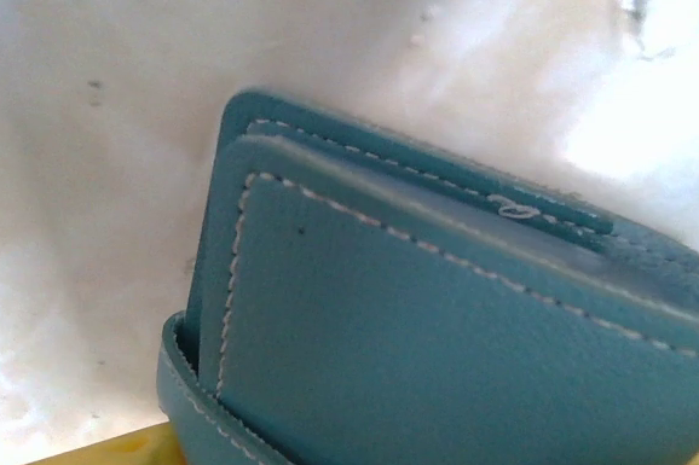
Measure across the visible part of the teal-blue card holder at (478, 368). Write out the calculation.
True size ≈ 7.6 cm
Edge pixels: (186, 309), (697, 451)
Apparent size = √((697 − 186)² + (451 − 309)²) = 530 px
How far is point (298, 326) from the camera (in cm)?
6.3
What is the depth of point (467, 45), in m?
0.062
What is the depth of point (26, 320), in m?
0.093
